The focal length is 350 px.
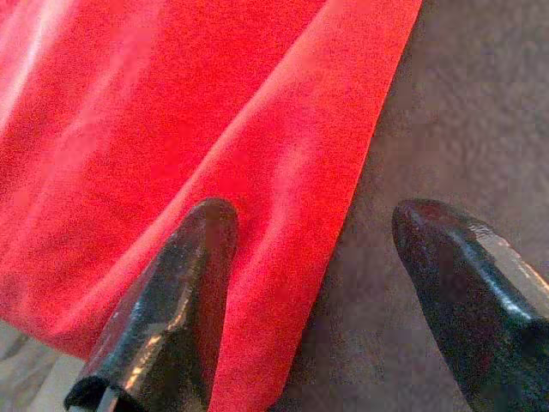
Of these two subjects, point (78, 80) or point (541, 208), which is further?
point (78, 80)

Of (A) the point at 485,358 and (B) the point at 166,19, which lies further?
(B) the point at 166,19

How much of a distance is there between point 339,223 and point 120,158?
0.294 ft

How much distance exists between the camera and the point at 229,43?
0.132 m

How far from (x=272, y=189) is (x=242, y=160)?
0.014 m

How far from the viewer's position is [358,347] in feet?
0.383

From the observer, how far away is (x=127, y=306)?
60 millimetres

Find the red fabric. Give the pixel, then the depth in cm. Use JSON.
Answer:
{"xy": [171, 128], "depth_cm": 13.7}

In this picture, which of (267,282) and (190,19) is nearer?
(267,282)

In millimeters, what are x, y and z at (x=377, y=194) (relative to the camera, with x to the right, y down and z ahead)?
(37, -2, 123)

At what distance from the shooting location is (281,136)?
0.114m

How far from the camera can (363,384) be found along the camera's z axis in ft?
0.374

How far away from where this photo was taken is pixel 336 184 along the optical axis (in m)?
0.117

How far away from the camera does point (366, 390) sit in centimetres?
11.4

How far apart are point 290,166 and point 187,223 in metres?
0.046

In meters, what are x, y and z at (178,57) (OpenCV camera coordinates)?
(-0.038, -0.057, 0.136)

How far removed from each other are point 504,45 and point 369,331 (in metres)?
0.113

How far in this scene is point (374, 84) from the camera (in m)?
0.121
